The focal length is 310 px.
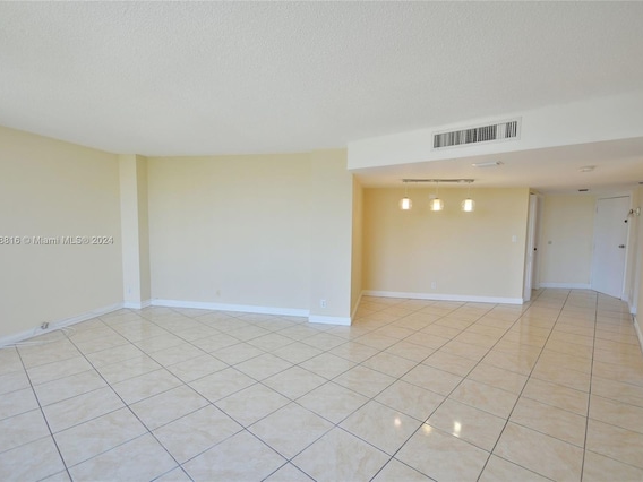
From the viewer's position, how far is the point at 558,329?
14.2 ft

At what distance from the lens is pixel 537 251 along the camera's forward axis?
690 cm

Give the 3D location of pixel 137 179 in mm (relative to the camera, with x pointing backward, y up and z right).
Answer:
(-5039, 993, -2959)

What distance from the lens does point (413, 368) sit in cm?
315

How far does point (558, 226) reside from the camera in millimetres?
7085

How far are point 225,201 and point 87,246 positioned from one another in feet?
6.73

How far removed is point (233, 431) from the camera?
2201 mm

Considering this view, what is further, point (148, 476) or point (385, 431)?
point (385, 431)

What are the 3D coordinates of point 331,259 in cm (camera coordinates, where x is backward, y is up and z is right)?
(-439, -27, 14)

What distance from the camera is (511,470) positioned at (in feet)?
6.00

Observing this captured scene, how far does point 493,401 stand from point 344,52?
2.92 meters

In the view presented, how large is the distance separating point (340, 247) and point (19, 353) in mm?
3860

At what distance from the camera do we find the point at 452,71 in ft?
6.73

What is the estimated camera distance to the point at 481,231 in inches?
229

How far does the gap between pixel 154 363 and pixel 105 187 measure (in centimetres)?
310

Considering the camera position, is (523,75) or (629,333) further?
(629,333)

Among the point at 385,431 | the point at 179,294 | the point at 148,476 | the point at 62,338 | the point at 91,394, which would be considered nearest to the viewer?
the point at 148,476

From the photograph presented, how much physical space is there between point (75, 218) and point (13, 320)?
4.72 ft

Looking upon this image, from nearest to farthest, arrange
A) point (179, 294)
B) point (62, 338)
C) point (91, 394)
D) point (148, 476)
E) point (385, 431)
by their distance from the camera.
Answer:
point (148, 476) → point (385, 431) → point (91, 394) → point (62, 338) → point (179, 294)

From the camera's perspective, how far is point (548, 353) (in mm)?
3521

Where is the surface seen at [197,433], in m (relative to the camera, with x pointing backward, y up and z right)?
(-2.18, -1.36, -0.87)

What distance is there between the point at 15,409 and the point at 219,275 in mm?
2862

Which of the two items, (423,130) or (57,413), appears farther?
(423,130)
